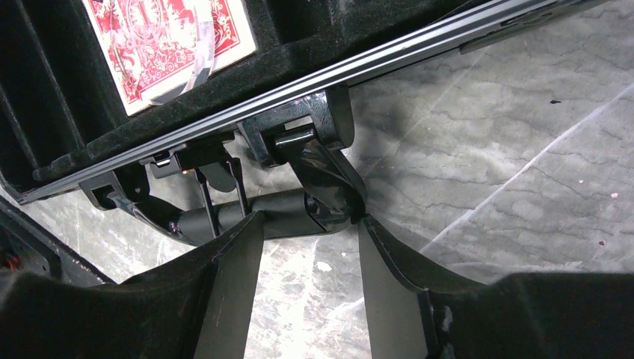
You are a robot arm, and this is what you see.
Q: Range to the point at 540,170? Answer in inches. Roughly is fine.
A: 5 inches
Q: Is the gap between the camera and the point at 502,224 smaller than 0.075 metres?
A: nope
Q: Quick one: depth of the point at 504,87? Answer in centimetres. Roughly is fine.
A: 11 centimetres
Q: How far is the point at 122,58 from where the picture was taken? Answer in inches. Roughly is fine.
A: 6 inches
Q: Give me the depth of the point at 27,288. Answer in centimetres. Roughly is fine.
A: 3 centimetres
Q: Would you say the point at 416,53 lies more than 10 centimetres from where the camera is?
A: nope
